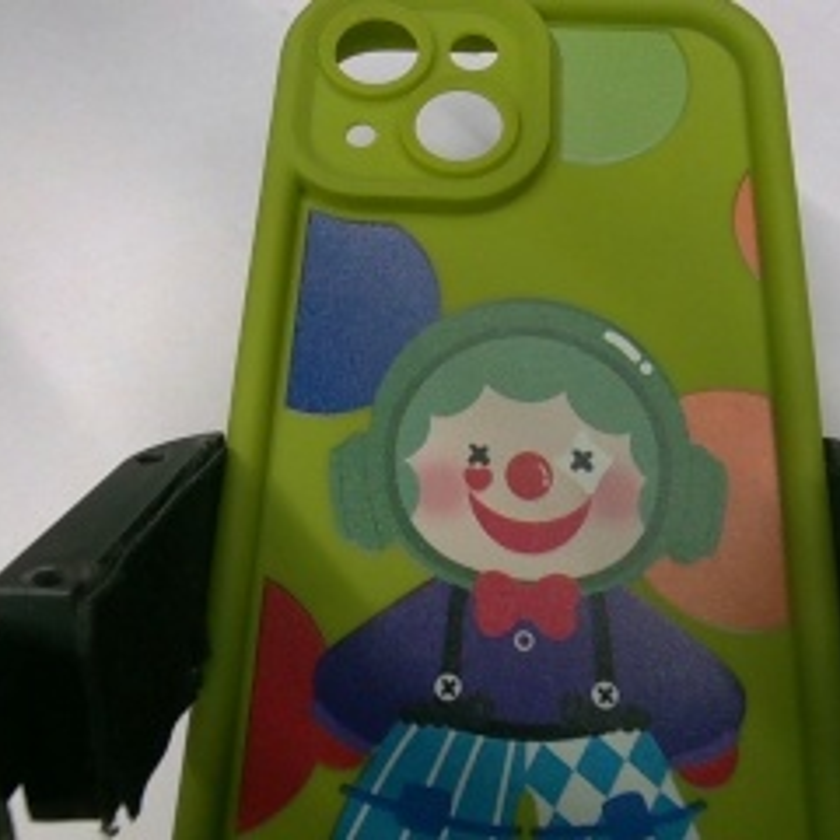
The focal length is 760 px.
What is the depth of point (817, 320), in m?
0.149
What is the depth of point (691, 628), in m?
0.077
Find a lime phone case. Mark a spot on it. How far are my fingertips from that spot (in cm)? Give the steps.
Where the fingertips would meet: at (500, 464), depth ≈ 11.2 cm
Lime phone case: at (526, 621), depth ≈ 7.8 cm
Ahead = object depth − fingertip depth = 7.8 − 11.2 = -3.4 cm
Right of the fingertips ≈ 0.0 cm
Down from the fingertips ≈ 1.4 cm
Total distance = √(ahead² + right² + down²) = √((-3.4)² + 0.0² + 1.4²) = 3.7 cm
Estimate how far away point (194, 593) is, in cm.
7.7
